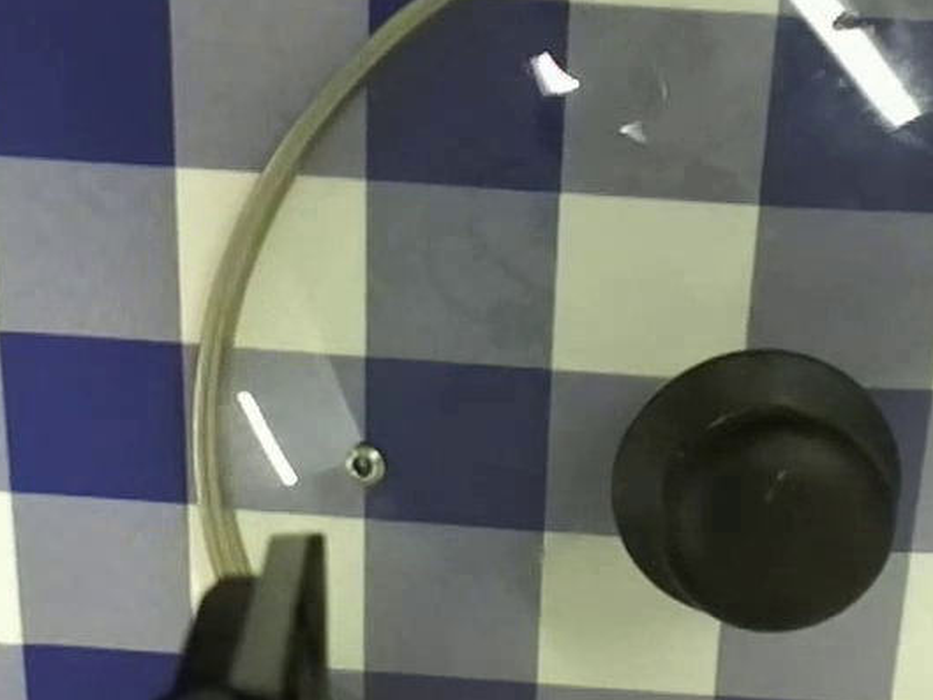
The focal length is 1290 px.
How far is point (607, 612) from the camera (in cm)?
32.4
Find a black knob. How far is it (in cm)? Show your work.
Position in the image: (755, 475)
Edges: (612, 491), (898, 491)
Apparent size = 898 − 612 = 286 px
Actual size ≈ 5.9 cm
Depth = focal length × actual size / apparent size = 1290 × 5.9 / 286 = 26.6 cm
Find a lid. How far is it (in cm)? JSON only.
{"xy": [748, 304], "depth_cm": 30.1}
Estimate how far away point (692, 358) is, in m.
0.31
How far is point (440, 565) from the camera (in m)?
0.32
